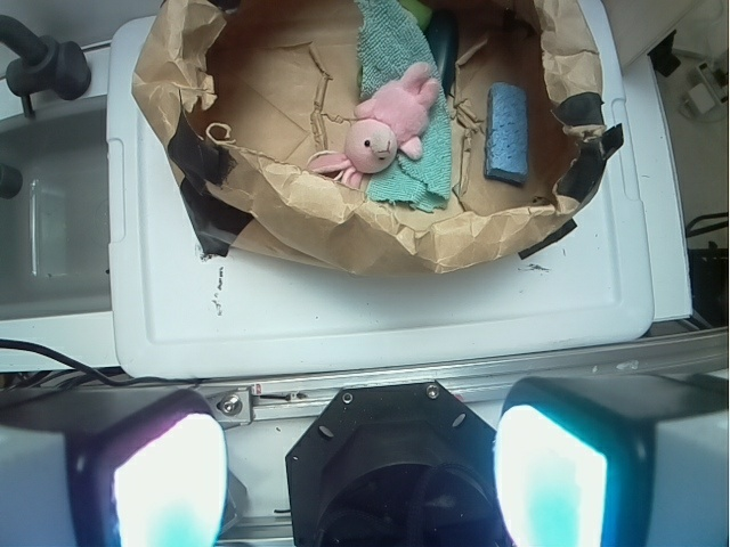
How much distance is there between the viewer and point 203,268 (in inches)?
11.66

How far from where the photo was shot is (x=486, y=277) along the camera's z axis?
0.288 metres

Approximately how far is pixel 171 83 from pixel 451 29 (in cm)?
20.3

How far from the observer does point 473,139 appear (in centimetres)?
28.3

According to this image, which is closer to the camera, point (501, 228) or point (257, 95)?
point (501, 228)

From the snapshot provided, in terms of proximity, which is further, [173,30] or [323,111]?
[323,111]

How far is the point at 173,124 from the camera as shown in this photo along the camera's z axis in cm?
19.2

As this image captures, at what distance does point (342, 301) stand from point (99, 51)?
0.317 metres

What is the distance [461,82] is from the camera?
0.280 m

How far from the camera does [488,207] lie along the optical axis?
278 millimetres

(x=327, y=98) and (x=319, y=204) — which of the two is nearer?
(x=319, y=204)

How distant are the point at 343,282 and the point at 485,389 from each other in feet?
0.445

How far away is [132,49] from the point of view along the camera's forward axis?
30.6 centimetres

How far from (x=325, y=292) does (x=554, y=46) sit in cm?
21.2

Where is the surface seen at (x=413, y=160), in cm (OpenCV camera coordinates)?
(4.8, -8.6, 27.2)

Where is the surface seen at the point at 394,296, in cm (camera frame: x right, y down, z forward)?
(3.6, 1.4, 29.0)

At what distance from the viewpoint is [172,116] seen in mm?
192

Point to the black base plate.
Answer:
(399, 455)
